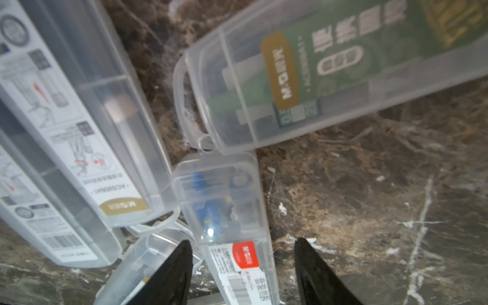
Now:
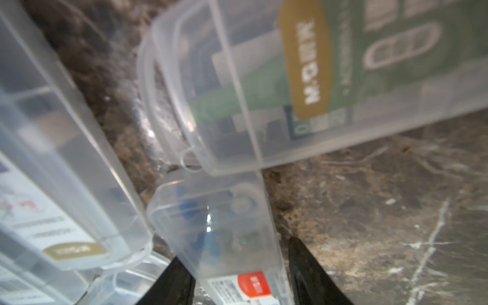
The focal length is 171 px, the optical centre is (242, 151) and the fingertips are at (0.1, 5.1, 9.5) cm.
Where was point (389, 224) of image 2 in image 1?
[382, 201]
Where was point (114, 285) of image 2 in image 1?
[147, 245]
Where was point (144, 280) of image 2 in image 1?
[170, 244]
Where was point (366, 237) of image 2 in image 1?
[362, 214]
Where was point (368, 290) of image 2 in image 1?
[369, 272]
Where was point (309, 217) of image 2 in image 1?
[310, 192]
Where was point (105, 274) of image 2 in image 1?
[139, 236]
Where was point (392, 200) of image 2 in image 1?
[382, 177]
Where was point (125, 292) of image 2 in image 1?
[155, 252]
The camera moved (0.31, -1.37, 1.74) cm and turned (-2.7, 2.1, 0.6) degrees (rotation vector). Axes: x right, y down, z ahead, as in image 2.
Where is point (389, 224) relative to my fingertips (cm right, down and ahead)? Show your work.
Same point in image 1: (382, 201)
Lens distortion: small
Without the rotation = (382, 201) rotated by (2.7, -2.1, -0.6) degrees = (371, 190)
Shift in y = 190 - 224 = -34 px
Pixels from centre = 190 - 151 = 39 px
Depth = (focal length * move down - pixels from centre * move ahead) / shift = (171 * (-1.37) - 39 * 1.74) / (-34) = (-234.27 - 67.86) / (-34) = -302.13 / (-34) = 8.9 cm
Right of the camera: about 7.6 cm
Down from the camera: about 3.5 cm
From the fingertips = (right, down, depth) - fingertips = (7.6, 3.5, 8.9) - (0.1, 5.1, 9.5) = (7.5, -1.6, -0.6) cm
Is that point where the fingertips would close? no
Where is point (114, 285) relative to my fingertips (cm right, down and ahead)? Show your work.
Same point in image 1: (147, 245)
Lens distortion: small
Without the rotation = (147, 245) rotated by (2.7, -2.1, -0.6) degrees = (142, 238)
Shift in y = 238 - 285 = -47 px
Pixels from centre = 238 - 151 = 87 px
Depth = (focal length * move down - pixels from centre * move ahead) / shift = (171 * (-1.37) - 87 * 1.74) / (-47) = (-234.27 - 151.38) / (-47) = -385.65 / (-47) = 8.2 cm
Right of the camera: about -6.2 cm
Down from the camera: about 6.0 cm
From the fingertips = (right, down, depth) - fingertips = (-6.2, 6.0, 8.2) - (0.1, 5.1, 9.5) = (-6.3, 0.9, -1.3) cm
Is that point where the fingertips would close? no
